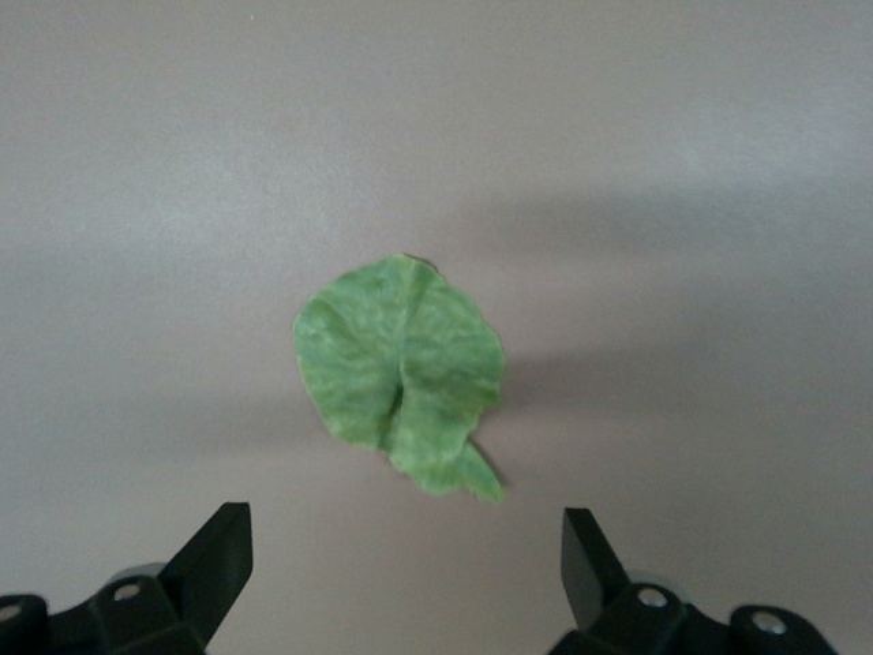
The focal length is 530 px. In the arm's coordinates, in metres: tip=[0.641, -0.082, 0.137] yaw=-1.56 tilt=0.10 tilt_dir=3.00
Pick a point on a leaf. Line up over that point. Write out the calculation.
Leaf: at (398, 354)
Spot straight below the gripper: (424, 410)
Error right in the picture ≈ -0.014 m
Error up in the picture ≈ 0.028 m
Picture right, in the arm's axes = (cos(yaw), sin(yaw)) = (cos(-1.56), sin(-1.56)) = (0.011, -1.000)
Picture up, in the arm's axes = (-sin(yaw), cos(yaw)) = (1.000, 0.011)
Move = error right × picture right + error up × picture up = -0.014 × (0.011, -1.000) + 0.028 × (1.000, 0.011) = (0.028, 0.014) m
Goal = tip + move = (0.641, -0.082) + (0.028, 0.014) = (0.669, -0.068) m
Distance to move = √(0.028² + 0.014²) = 0.031 m
Lined up before the move (within 0.02 m)? 0.031 ≥ 0.02, so no
